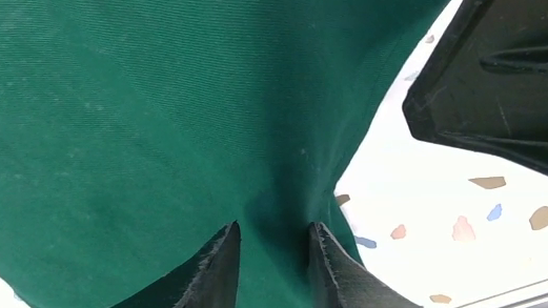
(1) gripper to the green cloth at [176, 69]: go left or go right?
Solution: The green cloth? left.
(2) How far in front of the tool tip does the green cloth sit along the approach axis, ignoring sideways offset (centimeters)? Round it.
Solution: About 5 centimeters along the axis.
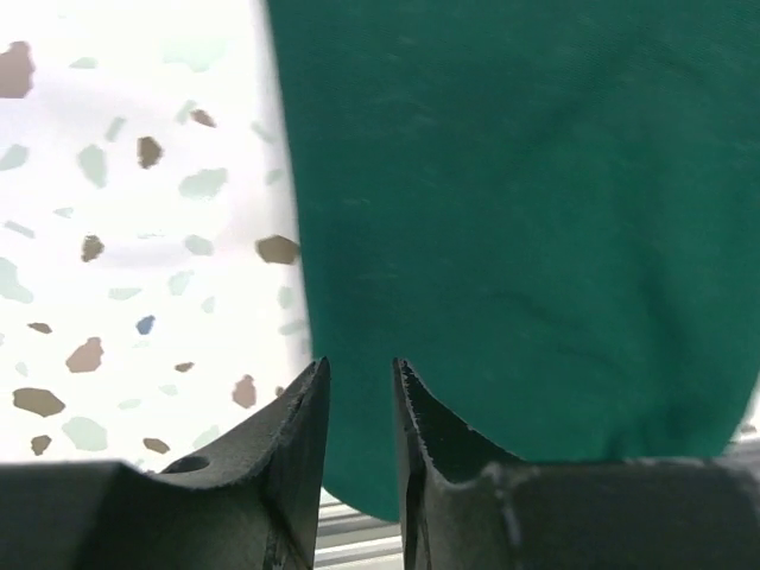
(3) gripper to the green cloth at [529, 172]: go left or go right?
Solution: The green cloth? right.
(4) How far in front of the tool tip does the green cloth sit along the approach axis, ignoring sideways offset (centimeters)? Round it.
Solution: About 8 centimeters along the axis.
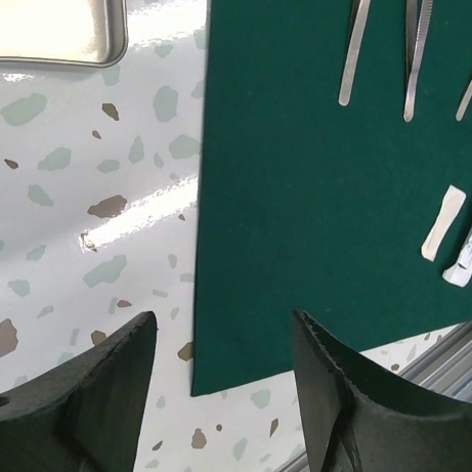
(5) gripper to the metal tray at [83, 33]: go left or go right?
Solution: The metal tray? left.
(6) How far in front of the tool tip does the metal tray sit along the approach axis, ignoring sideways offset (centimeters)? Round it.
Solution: About 12 centimeters along the axis.
